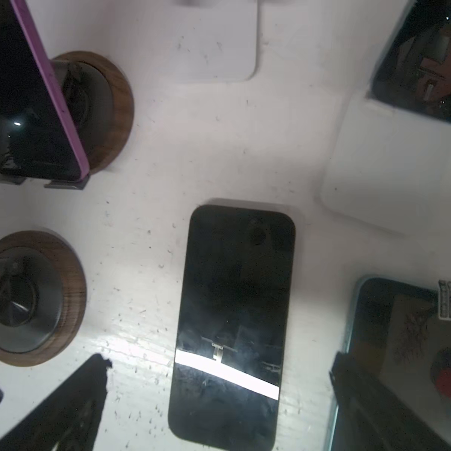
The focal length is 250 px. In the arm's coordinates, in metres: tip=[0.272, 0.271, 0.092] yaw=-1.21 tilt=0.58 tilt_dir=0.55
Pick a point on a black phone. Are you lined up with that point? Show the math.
Black phone: at (233, 320)
Spot straight below the gripper: (237, 317)
Gap right in the image ≈ -0.003 m
Gap up in the image ≈ -0.002 m
Image right, in the arm's axes = (cos(yaw), sin(yaw)) = (cos(-1.21), sin(-1.21)) = (0.353, -0.936)
Image up, in the arm's axes = (-sin(yaw), cos(yaw)) = (0.936, 0.353)
Move = gap right × image right + gap up × image up = -0.003 × (0.353, -0.936) + (-0.002) × (0.936, 0.353) = (-0.003, 0.002) m
New position = tip + move = (0.272, 0.271) + (-0.003, 0.002) = (0.269, 0.273) m
Distance to move = √((-0.003)² + 0.002²) = 0.004 m
Lined up (within 0.02 m)? 0.004 < 0.02, so yes
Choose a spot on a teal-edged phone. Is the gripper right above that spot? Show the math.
Teal-edged phone: at (417, 343)
Spot straight below the gripper: (237, 317)
Gap right in the image ≈ 0.108 m
Gap up in the image ≈ -0.010 m
Image right, in the arm's axes = (cos(yaw), sin(yaw)) = (cos(-1.21), sin(-1.21)) = (0.353, -0.936)
Image up, in the arm's axes = (-sin(yaw), cos(yaw)) = (0.936, 0.353)
Move = gap right × image right + gap up × image up = 0.108 × (0.353, -0.936) + (-0.010) × (0.936, 0.353) = (0.029, -0.105) m
New position = tip + move = (0.272, 0.271) + (0.029, -0.105) = (0.301, 0.166) m
Distance to move = √(0.029² + (-0.105)²) = 0.109 m
Lined up (within 0.02 m)? 0.109 ≥ 0.02, so no
